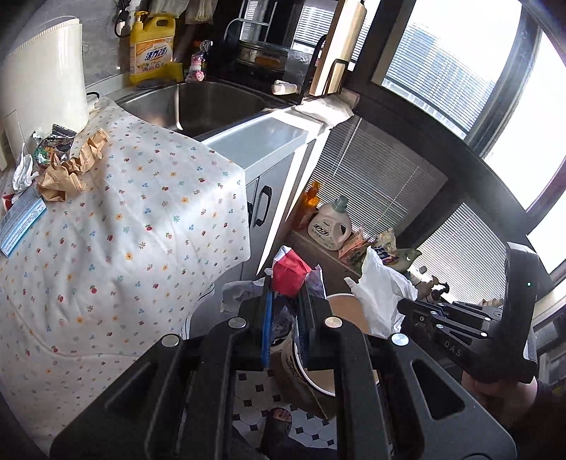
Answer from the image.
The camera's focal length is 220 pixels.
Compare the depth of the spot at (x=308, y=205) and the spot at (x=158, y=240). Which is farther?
The spot at (x=308, y=205)
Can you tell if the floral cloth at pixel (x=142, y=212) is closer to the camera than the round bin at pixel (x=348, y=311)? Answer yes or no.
Yes
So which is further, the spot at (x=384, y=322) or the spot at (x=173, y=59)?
The spot at (x=173, y=59)
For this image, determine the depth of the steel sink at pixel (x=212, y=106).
21.3 in
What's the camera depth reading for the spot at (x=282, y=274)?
4.5 in
